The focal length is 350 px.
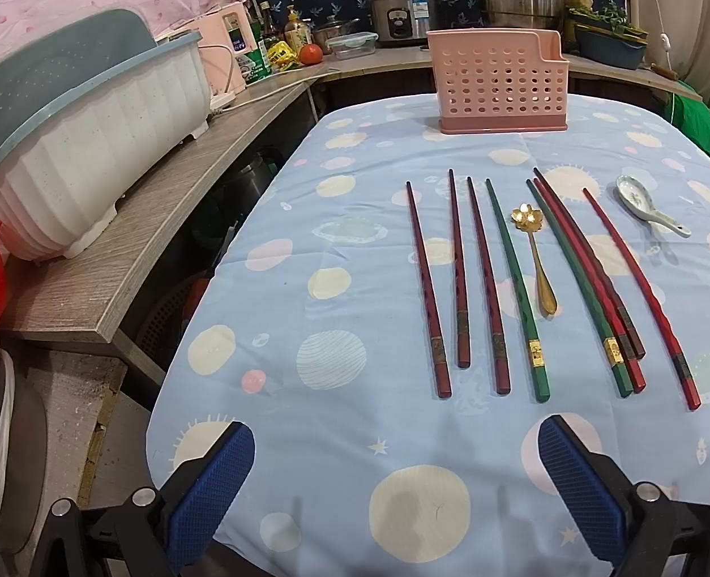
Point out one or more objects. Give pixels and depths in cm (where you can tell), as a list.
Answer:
- pink perforated utensil holder (499, 82): 36.2 cm
- white ceramic spoon (645, 204): 25.2 cm
- blue patterned tablecloth (336, 461): 17.7 cm
- wooden counter (166, 223): 29.6 cm
- gold spoon (534, 252): 24.7 cm
- rice cooker (404, 8)

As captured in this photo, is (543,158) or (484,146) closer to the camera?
(543,158)

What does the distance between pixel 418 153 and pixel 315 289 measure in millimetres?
235

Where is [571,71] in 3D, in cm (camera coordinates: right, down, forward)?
(54.1, -59.5, 65.5)

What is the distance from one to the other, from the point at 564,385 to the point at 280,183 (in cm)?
38.9

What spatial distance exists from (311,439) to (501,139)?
40.7cm

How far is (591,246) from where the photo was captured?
9.32 inches

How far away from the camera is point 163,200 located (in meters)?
0.339

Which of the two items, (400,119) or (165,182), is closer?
(165,182)

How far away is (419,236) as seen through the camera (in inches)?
11.31

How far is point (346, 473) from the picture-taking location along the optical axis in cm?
17.1

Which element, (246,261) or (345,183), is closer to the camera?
(246,261)

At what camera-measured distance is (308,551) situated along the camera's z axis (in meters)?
0.144

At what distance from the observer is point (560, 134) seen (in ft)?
1.243

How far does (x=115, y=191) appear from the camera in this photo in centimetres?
35.3

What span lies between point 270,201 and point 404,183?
0.157 meters

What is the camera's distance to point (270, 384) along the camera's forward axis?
22.4cm

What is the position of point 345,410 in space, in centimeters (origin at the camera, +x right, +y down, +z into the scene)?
(-0.7, 7.2, 19.8)
